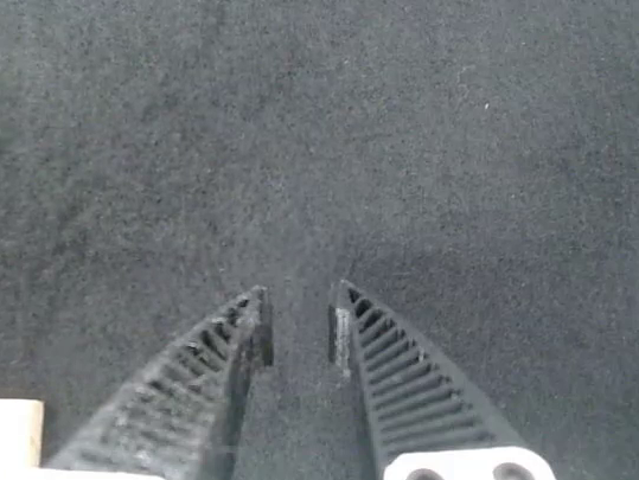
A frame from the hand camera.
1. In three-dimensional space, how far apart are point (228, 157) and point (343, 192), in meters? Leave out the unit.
0.038
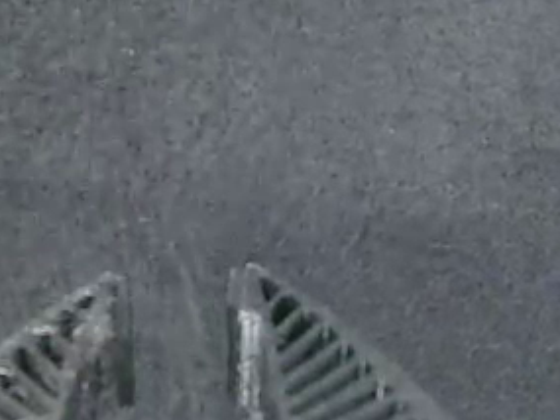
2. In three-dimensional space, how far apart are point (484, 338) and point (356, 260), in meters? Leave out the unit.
0.027
